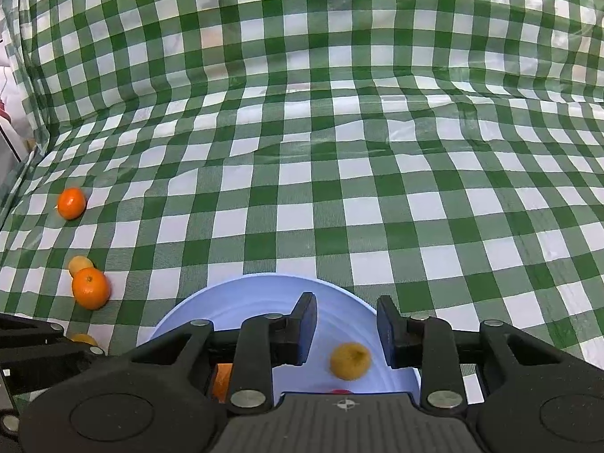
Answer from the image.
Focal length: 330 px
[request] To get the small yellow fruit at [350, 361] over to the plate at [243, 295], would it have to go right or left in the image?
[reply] Left
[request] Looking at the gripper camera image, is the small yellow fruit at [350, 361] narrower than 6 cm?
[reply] Yes
